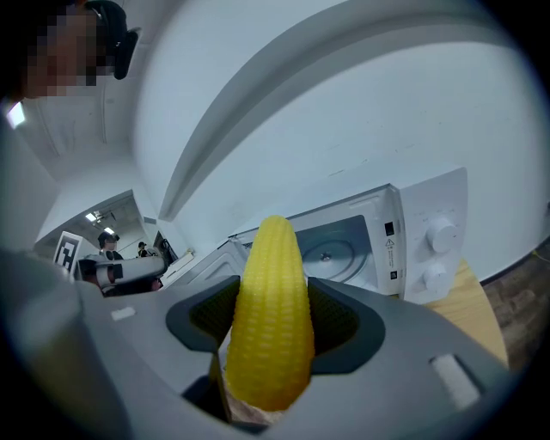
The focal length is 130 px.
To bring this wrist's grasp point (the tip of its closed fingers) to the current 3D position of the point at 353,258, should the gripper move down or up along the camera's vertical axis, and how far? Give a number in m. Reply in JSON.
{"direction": "down", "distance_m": 0.060}

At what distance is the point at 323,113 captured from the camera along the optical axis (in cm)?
39.2

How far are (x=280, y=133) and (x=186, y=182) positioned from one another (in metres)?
1.016

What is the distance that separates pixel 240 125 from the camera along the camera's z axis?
22.70 inches

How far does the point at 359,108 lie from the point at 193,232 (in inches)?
70.82

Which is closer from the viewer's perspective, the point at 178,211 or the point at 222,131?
the point at 222,131

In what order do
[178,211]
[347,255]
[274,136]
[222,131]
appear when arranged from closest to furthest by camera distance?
[347,255] < [274,136] < [222,131] < [178,211]

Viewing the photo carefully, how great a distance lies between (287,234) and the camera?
115mm

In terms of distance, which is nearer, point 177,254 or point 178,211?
point 178,211

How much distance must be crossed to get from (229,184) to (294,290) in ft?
2.641

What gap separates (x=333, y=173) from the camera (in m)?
0.475

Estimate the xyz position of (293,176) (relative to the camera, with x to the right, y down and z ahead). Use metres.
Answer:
(0.085, -0.183, 0.565)

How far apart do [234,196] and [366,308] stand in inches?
33.21

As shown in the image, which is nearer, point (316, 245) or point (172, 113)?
point (316, 245)

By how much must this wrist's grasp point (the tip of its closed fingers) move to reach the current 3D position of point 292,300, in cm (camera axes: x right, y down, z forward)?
(1.9, 0.2, -3.0)

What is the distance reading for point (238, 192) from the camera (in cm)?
77.6

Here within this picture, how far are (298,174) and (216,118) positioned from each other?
19.93 inches

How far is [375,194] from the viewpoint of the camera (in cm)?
14.3

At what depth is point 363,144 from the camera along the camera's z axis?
37.6 cm

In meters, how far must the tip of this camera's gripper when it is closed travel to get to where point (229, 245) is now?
0.227

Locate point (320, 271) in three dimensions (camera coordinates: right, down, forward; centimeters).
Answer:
(13.2, 15.9, 34.8)

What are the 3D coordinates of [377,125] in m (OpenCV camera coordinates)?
(0.357, -0.320, 0.321)

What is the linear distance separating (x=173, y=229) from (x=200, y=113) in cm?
206.4

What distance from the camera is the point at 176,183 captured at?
3.315 feet

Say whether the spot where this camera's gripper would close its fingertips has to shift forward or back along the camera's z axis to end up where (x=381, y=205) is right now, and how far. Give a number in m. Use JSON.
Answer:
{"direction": "forward", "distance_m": 0.039}

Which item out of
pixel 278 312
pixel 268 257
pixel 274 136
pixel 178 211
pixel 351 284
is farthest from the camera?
pixel 178 211

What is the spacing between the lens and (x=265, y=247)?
4.14 inches
